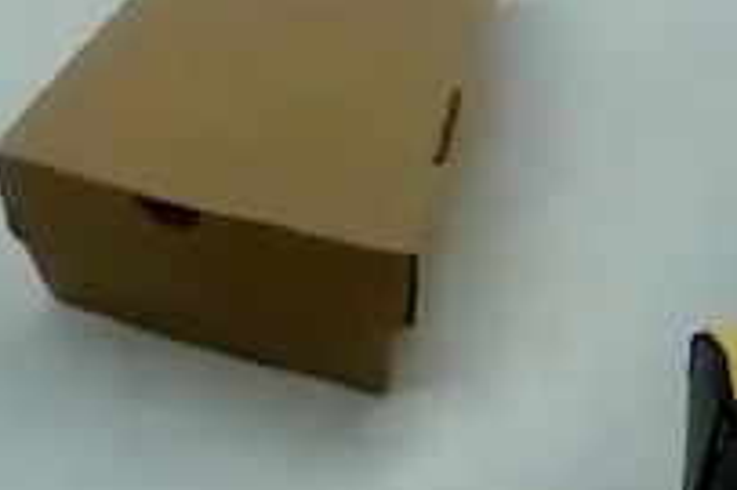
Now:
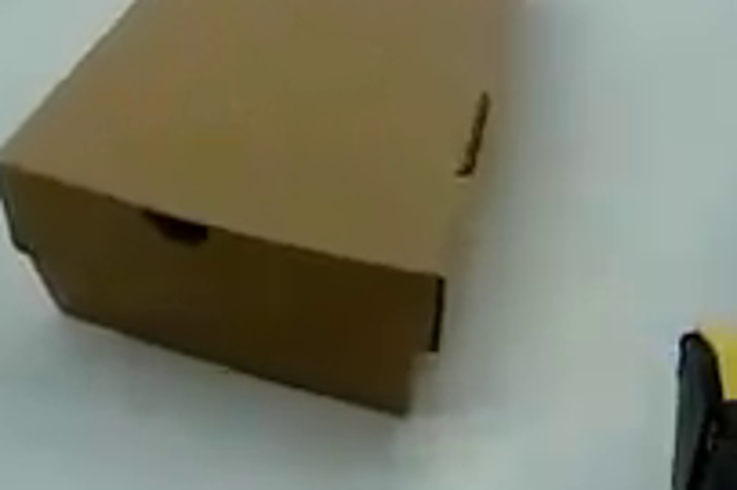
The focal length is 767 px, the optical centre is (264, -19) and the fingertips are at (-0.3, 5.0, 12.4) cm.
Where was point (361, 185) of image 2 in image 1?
[340, 172]
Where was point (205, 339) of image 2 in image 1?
[194, 323]
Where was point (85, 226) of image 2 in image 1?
[79, 214]
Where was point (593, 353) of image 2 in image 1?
[569, 339]
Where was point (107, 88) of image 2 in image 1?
[98, 84]
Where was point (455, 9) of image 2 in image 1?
[432, 12]
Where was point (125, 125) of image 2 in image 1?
[116, 120]
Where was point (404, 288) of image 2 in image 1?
[380, 267]
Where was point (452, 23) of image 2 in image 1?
[428, 26]
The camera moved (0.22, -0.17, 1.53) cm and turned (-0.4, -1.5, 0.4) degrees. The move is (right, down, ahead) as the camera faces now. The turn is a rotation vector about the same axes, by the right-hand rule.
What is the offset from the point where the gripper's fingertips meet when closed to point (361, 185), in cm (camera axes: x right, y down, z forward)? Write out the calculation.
In image 1: (340, 172)
Lens distortion: too large to triangulate
Depth ≈ 22.5 cm
Right of the camera ≈ 2.9 cm
Down from the camera ≈ 6.2 cm
Offset = (right, down, depth) − fingertips = (2.9, 6.2, 22.5) − (-0.3, 5.0, 12.4) = (3.2, 1.2, 10.1) cm
Between the fingers? no
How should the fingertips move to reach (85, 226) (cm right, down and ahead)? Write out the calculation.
In image 1: (79, 214)
Lens distortion: too large to triangulate
Depth ≈ 24.4 cm
Right of the camera ≈ -6.0 cm
Down from the camera ≈ 8.3 cm
Offset = (right, down, depth) − fingertips = (-6.0, 8.3, 24.4) − (-0.3, 5.0, 12.4) = (-5.7, 3.3, 12.0) cm
Between the fingers? no
